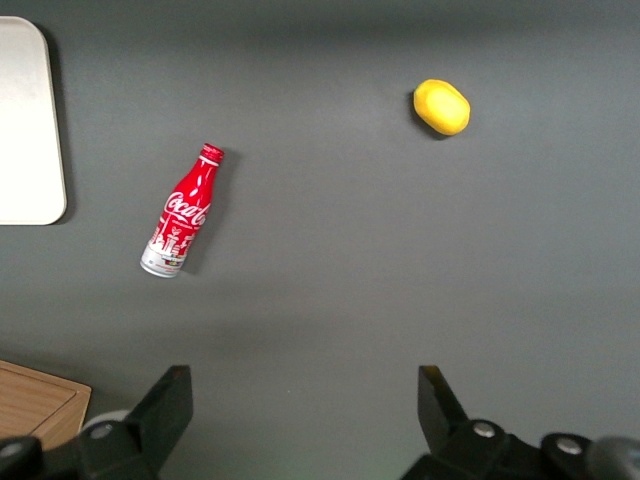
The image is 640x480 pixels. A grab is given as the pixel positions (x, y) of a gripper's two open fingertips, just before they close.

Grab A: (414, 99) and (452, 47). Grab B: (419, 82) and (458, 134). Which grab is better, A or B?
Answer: B

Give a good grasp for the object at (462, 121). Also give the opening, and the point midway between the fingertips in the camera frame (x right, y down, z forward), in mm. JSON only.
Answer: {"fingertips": [[420, 129], [458, 87]], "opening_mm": 77, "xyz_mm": [160, -184, 534]}

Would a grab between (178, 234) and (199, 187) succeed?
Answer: No

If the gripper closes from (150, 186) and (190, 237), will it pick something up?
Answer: No

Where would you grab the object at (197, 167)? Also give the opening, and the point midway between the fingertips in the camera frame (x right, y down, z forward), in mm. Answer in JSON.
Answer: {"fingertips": [[164, 198], [212, 223]], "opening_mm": 74, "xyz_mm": [-193, -42, 546]}

